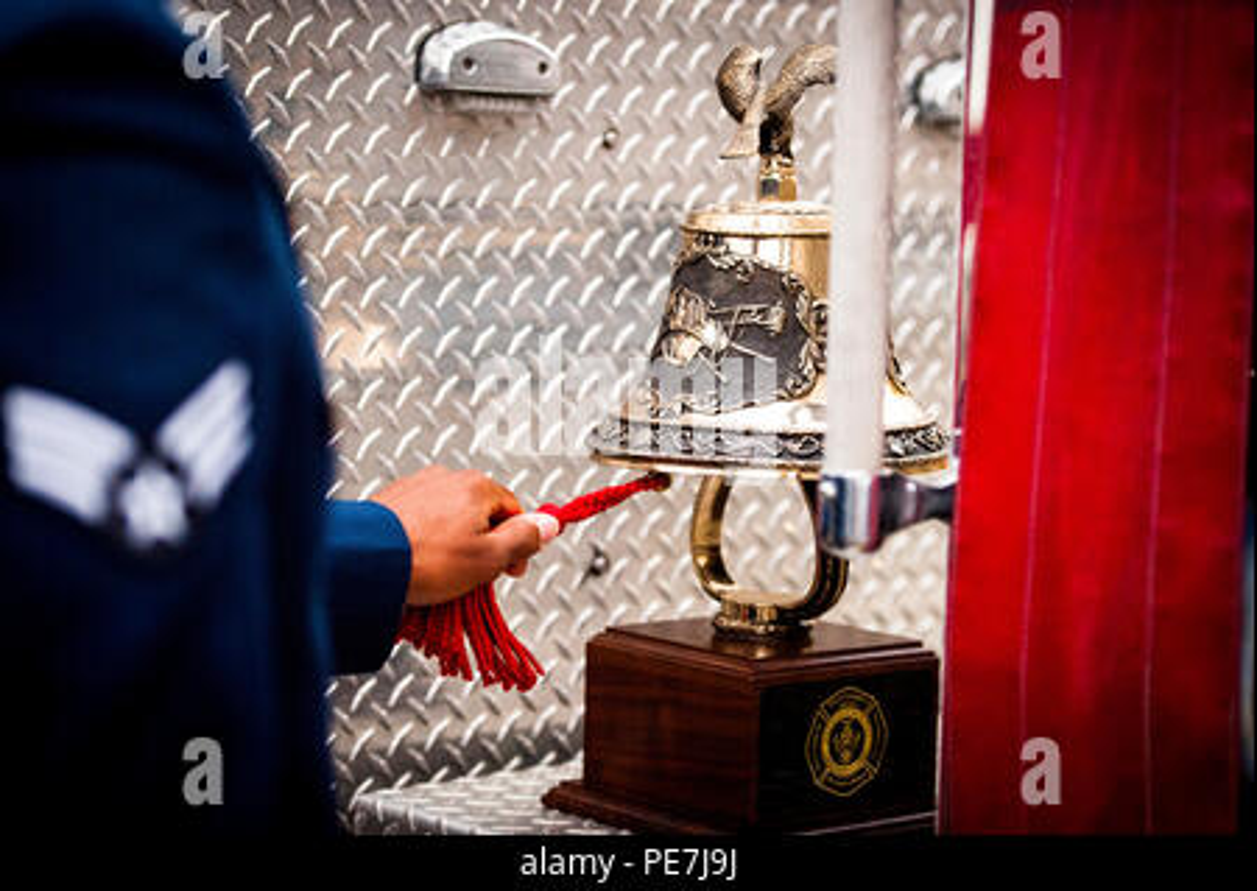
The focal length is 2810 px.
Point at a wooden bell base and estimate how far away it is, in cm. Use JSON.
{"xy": [755, 733], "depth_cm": 157.0}
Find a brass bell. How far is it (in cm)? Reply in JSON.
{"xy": [752, 353], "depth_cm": 157.8}
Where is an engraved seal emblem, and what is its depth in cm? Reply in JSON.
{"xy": [847, 741], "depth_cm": 160.9}
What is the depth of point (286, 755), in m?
0.86
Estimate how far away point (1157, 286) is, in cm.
114.5
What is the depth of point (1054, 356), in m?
1.17
